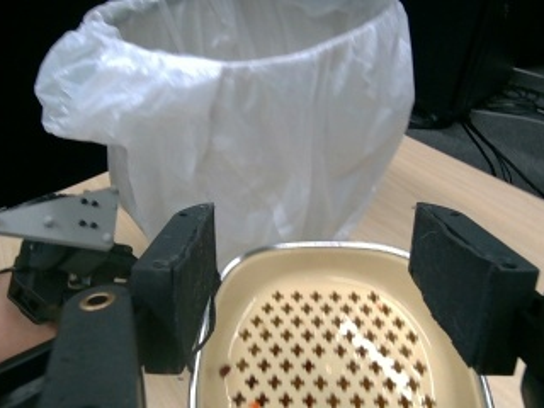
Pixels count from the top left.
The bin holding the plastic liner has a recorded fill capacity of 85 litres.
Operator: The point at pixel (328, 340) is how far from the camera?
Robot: 8.8 inches
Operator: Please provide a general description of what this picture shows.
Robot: The picture shows two dark gripper fingers above a cream-coloured dish with brown cross-shaped marks, with a bin lined by a white plastic bag behind it on a light wooden surface.
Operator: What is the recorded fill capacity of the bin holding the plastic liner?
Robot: The recorded fill capacity of the bin is 85 litres.
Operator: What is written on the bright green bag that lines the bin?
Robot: The bag is white, not green.
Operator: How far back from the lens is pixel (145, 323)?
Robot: 2.8 inches
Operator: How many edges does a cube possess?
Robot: Twelve edges.
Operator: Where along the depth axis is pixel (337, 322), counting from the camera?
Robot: 9.1 inches
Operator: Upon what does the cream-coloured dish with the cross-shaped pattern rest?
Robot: The dish rests on a light wooden table.
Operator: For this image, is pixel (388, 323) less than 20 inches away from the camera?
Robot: yes
